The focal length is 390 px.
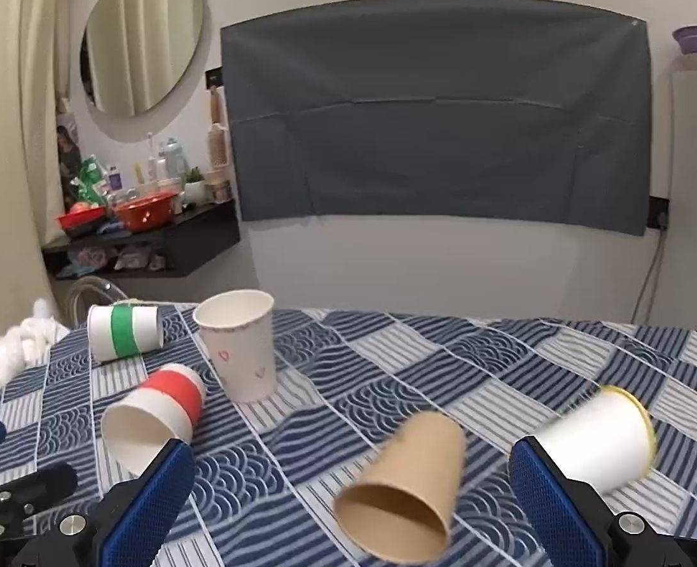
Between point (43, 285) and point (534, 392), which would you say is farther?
point (43, 285)

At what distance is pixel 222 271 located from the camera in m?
1.208

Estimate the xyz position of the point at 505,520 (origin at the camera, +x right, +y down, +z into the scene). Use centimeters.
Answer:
(10.4, 15.1, 20.7)

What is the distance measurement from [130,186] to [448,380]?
3.917ft

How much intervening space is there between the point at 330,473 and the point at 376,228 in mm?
822

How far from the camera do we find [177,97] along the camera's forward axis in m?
1.021

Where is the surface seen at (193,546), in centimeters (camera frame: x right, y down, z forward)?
(-10.3, 16.9, 19.9)

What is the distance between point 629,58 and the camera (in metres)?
0.670

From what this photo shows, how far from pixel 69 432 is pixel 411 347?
1.243ft

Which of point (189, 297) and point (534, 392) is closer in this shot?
point (534, 392)

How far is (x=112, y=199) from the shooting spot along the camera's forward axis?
109.4 centimetres

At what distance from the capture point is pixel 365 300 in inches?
43.98

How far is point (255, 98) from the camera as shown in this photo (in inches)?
38.42

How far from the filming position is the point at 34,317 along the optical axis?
851 mm

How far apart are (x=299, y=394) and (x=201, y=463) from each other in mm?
113

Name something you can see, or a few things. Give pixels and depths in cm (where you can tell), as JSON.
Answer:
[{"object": "green-banded cup", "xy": [123, 333], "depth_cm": 40.6}, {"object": "red-banded cup", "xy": [158, 419], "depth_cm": 23.6}, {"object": "yellow-lined white cup", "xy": [600, 441], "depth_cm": 19.2}, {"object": "brown cup", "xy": [409, 504]}]

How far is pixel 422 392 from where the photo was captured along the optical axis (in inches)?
13.51

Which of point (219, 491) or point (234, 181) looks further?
point (234, 181)
